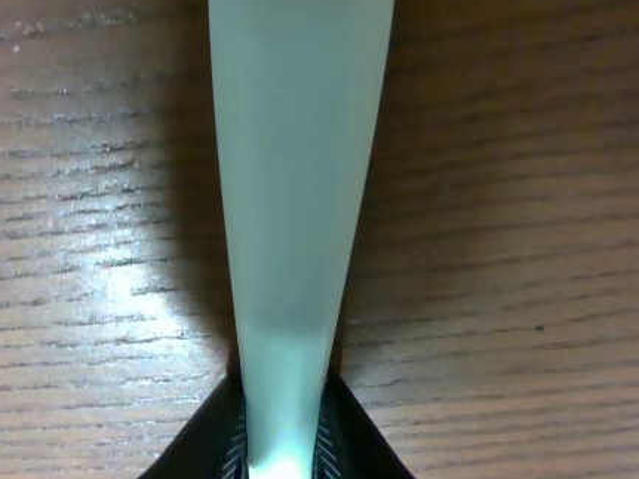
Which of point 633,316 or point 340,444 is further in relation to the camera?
point 633,316

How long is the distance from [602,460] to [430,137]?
3.40 inches

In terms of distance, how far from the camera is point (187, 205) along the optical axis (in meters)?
0.077

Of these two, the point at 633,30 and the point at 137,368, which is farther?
the point at 137,368

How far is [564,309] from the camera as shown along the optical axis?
90 millimetres

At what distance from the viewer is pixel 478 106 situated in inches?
2.80

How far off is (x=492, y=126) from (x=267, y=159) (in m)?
0.033

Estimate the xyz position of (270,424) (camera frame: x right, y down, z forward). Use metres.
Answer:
(-0.010, 0.035, 0.092)

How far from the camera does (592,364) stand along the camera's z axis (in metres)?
0.096

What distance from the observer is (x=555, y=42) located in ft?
0.221

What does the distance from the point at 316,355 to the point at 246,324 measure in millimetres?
14

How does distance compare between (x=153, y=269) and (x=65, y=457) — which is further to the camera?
(x=65, y=457)

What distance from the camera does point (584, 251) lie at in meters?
0.084

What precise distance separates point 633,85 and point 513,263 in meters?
0.031

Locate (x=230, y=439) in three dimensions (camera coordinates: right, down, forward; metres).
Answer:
(-0.014, 0.031, 0.074)

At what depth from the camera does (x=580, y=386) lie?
9.9 centimetres

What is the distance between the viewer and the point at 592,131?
74mm

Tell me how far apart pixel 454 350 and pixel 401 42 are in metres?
0.057

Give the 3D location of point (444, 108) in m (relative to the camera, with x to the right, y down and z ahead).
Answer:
(0.018, -0.019, 0.071)

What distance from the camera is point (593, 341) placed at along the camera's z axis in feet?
0.307

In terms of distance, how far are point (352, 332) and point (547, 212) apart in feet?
0.127
